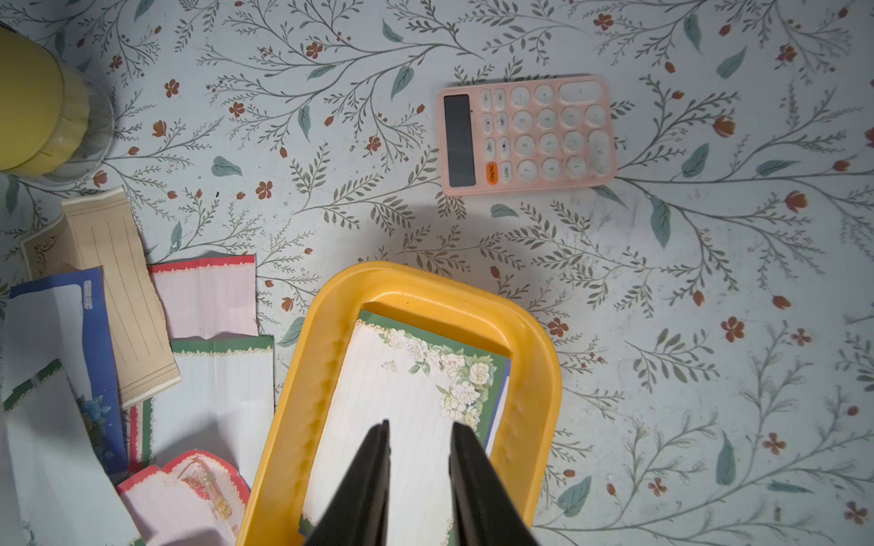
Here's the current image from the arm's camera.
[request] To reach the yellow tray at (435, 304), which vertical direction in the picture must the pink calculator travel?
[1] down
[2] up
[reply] 1
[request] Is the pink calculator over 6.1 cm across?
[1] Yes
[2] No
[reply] 1
